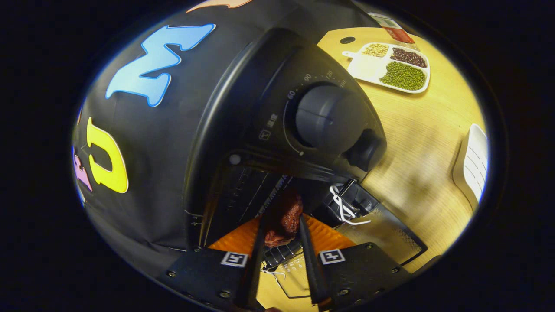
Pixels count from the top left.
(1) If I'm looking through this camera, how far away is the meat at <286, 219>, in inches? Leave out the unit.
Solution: 4.8
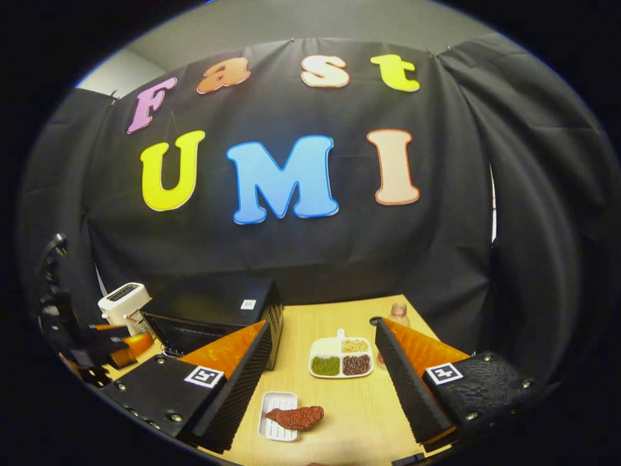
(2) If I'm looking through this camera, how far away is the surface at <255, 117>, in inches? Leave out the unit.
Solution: 23.4
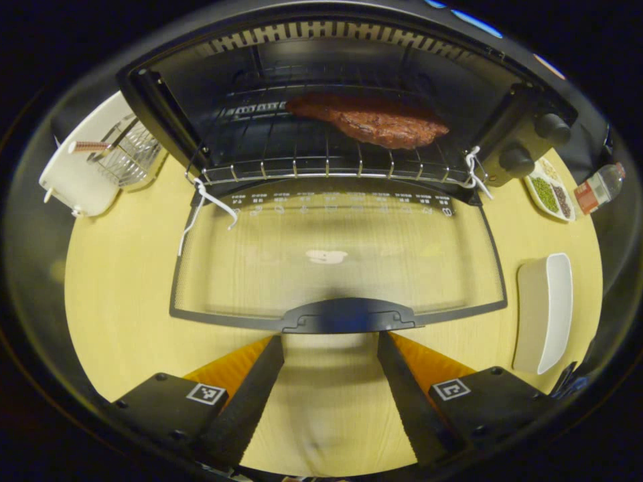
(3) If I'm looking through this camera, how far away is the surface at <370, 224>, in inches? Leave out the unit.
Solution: 7.5
